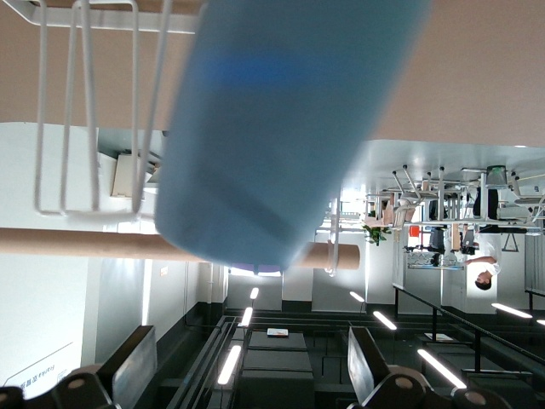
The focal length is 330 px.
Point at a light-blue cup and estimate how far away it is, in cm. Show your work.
Location: (272, 129)
Opposite edges: (185, 72), (358, 148)
Apparent size = sqrt((358 - 185)**2 + (148 - 72)**2) = 189 px
Real size ~ 6.7 cm
Distance from the camera = focal length * real size / apparent size = 330 * 6.7 / 189 = 11.7 cm
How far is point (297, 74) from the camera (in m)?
0.10
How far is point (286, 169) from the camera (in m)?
0.11
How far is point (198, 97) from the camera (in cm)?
10.9
